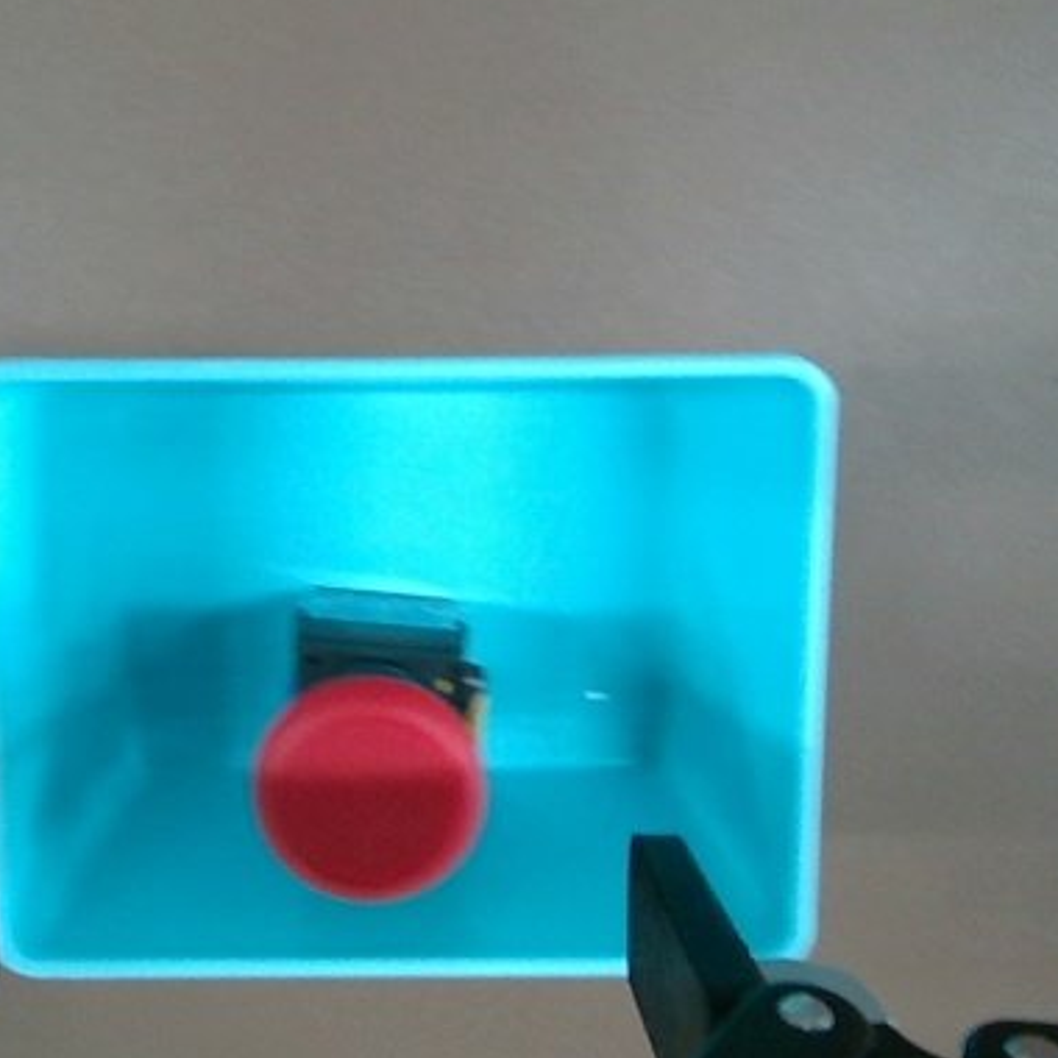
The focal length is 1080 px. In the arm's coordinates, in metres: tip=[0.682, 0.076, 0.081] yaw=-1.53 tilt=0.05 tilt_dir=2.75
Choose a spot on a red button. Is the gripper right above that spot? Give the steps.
Red button: pixel (371, 780)
Spot straight below the gripper: (327, 798)
Error right in the picture ≈ 0.007 m
Error up in the picture ≈ 0.003 m
Picture right, in the arm's axes = (cos(yaw), sin(yaw)) = (cos(-1.53), sin(-1.53)) = (0.041, -0.999)
Picture up, in the arm's axes = (-sin(yaw), cos(yaw)) = (0.999, 0.041)
Move = error right * picture right + error up * picture up = 0.007 * (0.041, -0.999) + 0.003 * (0.999, 0.041) = (0.003, -0.007) m
Goal = tip + move = (0.682, 0.076) + (0.003, -0.007) = (0.685, 0.069) m
Distance to move = sqrt(0.003^2 + (-0.007)^2) = 0.008 m
Lined up (within 0.02 m)? 0.008 < 0.02, so yes
